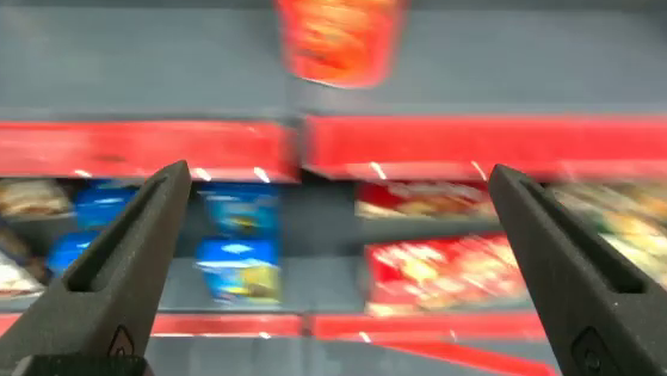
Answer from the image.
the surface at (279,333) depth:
22.5 in
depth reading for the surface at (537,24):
14.5 in
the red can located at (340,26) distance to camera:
10.9 in
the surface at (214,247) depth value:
19.4 in
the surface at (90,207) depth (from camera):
19.9 in
